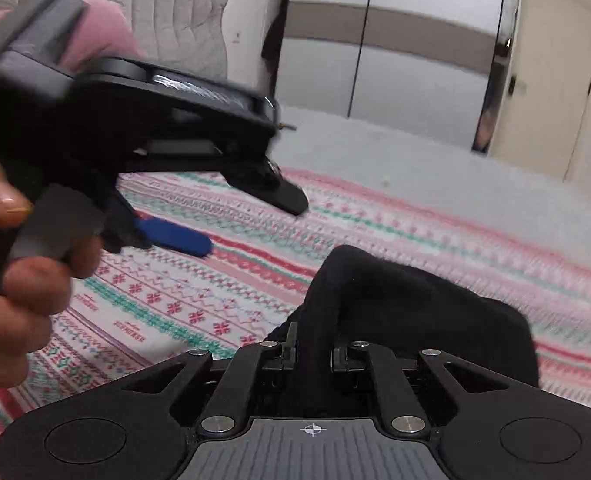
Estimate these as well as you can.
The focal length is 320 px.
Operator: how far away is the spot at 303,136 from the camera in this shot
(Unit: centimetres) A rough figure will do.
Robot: From the look of it, the spot at 303,136 is 84 cm from the camera.
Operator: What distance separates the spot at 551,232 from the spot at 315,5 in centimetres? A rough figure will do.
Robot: The 3D distance between the spot at 551,232 and the spot at 315,5 comes to 191 cm.
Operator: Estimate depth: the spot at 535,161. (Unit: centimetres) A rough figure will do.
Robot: Seen from the camera, the spot at 535,161 lies at a depth of 183 cm.
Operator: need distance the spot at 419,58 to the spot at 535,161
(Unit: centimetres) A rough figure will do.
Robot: The distance separating the spot at 419,58 and the spot at 535,161 is roughly 114 cm.
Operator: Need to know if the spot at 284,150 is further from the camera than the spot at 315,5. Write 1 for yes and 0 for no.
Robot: 0
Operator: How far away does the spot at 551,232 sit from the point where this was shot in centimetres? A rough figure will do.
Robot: The spot at 551,232 has a depth from the camera of 49 cm.
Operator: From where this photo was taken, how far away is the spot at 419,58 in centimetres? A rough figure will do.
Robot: The depth at the spot at 419,58 is 159 cm.
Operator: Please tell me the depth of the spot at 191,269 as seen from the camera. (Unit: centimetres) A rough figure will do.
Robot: Along the camera's viewing axis, the spot at 191,269 is 31 cm out.
